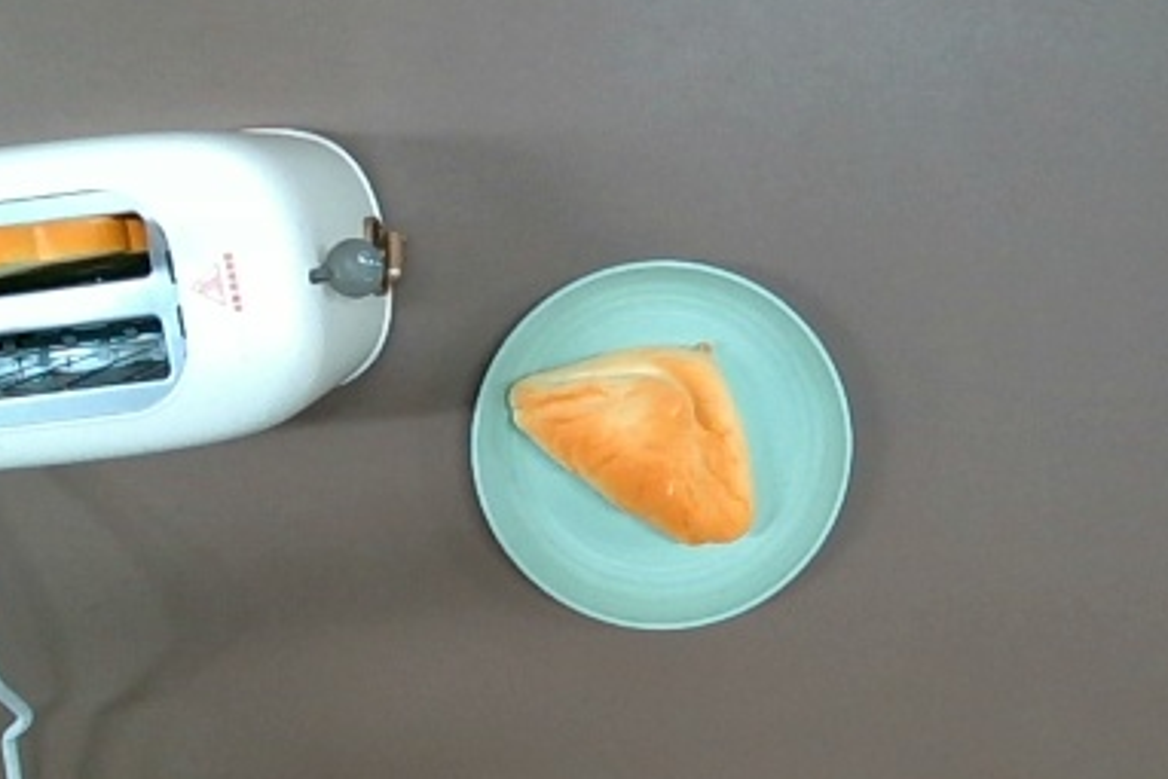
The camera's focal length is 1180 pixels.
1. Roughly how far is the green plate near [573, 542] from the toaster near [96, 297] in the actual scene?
roughly 27.7 cm
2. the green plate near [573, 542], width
roughly 19.9 cm
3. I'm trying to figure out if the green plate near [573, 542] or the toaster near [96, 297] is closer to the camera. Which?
the toaster
